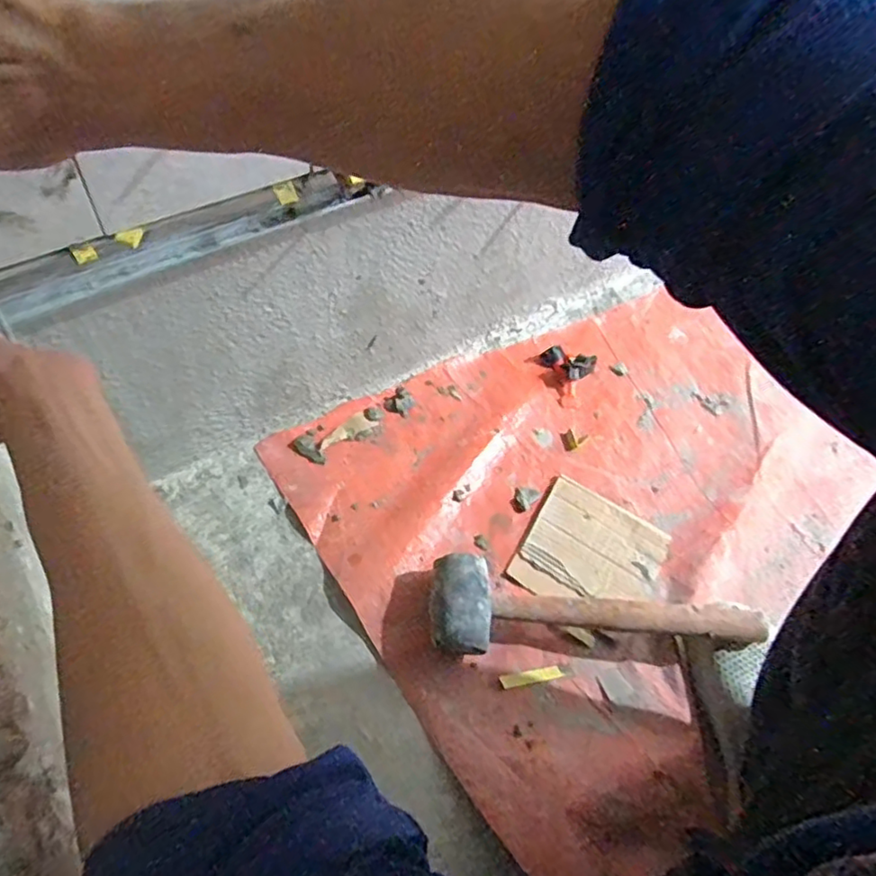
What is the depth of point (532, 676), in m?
0.653
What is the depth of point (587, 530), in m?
0.722
